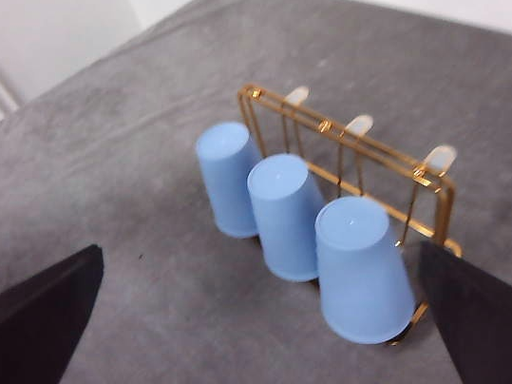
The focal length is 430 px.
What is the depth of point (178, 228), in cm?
55.3
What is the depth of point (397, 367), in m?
0.390
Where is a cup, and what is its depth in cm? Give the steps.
Location: (368, 302)
Edges: (335, 199), (379, 343)
Size in pixels = sqrt((379 - 335)**2 + (343 - 199)**2) = 151 px
Physical size ~ 12.4 cm
Distance = focal length * physical size / size in pixels = 430 * 12.4 / 151 = 35.3 cm
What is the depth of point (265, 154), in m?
0.609
